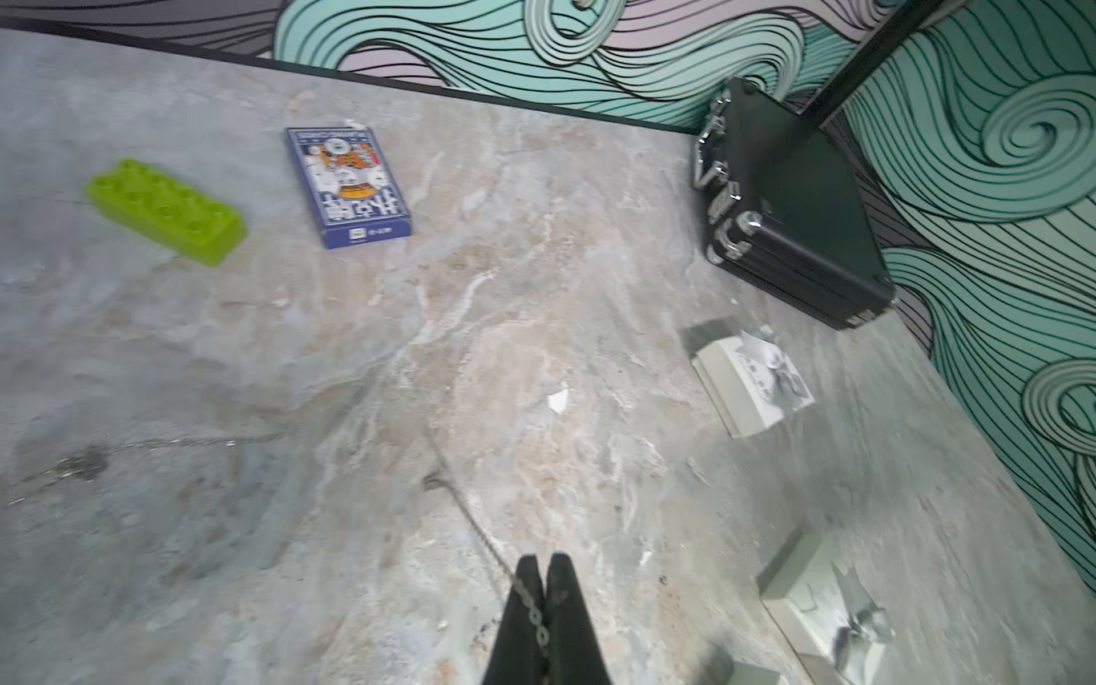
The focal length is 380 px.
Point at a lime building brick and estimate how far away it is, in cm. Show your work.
Location: (166, 210)
Edges: (152, 239), (181, 181)
Size in the image = sqrt((181 - 152)**2 + (239 - 181)**2) = 65 px
True size ~ 3.6 cm
Depth = focal length * true size / size in the image = 380 * 3.6 / 65 = 21.0 cm
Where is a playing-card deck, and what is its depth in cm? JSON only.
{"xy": [351, 188], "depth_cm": 27.1}
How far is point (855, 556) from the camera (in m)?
0.322
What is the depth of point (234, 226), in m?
0.235
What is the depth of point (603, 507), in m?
0.258
